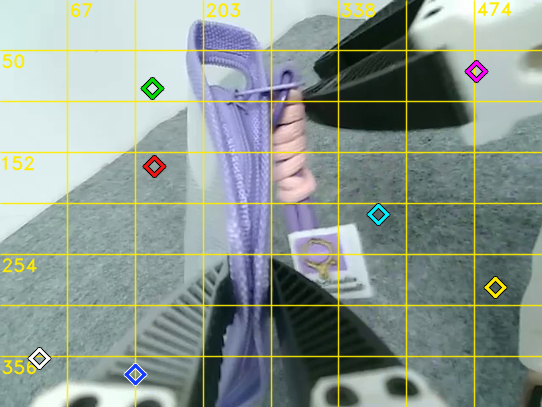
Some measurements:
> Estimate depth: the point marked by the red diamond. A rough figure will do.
That's 0.50 metres.
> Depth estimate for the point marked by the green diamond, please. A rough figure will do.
The camera is 0.56 metres from the point marked by the green diamond.
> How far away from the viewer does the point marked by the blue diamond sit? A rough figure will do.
Roughly 0.08 metres from the viewpoint.
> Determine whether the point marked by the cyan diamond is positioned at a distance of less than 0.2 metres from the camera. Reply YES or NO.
NO
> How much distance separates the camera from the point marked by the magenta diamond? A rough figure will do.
The point marked by the magenta diamond sits about 0.09 metres away.
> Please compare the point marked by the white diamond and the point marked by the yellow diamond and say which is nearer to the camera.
Going with the point marked by the yellow diamond.
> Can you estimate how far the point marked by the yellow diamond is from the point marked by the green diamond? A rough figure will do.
Approximately 0.50 metres.
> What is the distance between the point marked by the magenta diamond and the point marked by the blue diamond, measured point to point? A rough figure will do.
Around 0.10 metres.
